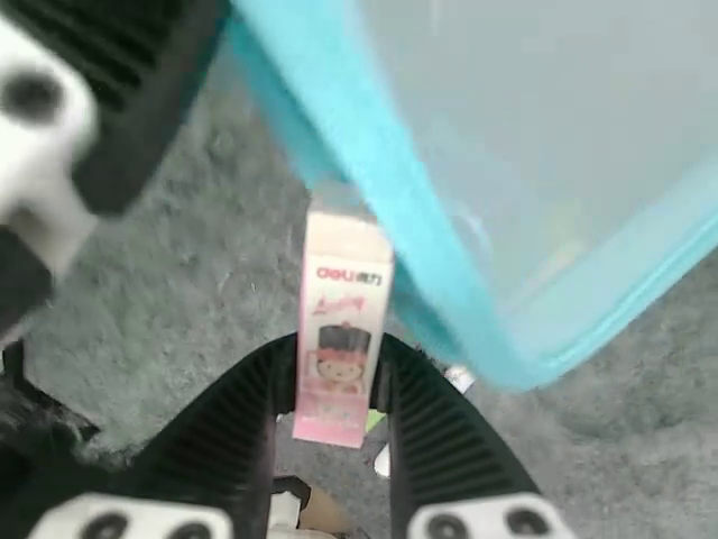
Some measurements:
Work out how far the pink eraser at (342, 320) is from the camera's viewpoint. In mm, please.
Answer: 111 mm or so.
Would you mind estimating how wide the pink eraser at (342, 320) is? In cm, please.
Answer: About 1.8 cm, judging by the image.
